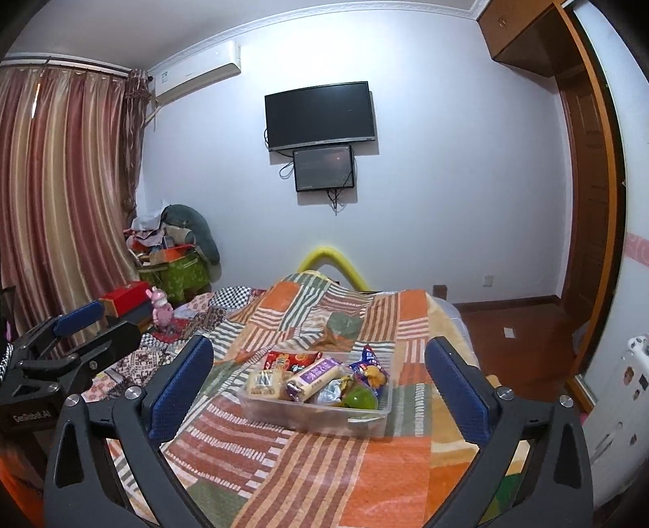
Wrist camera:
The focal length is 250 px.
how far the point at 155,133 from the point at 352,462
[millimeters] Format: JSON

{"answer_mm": 2648}

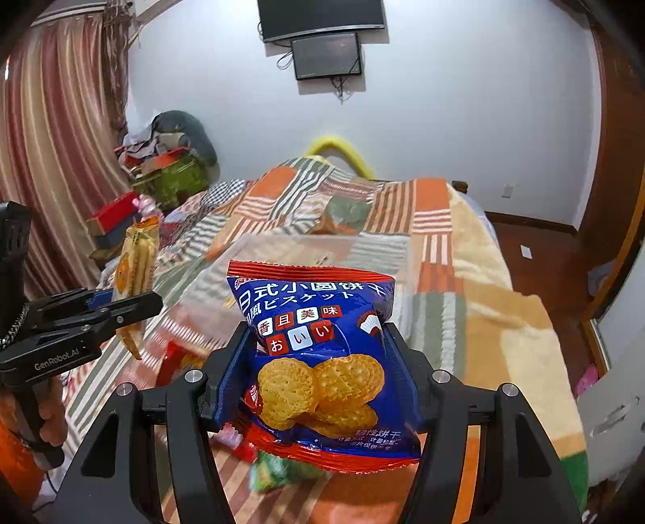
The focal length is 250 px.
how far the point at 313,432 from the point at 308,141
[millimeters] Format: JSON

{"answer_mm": 1687}

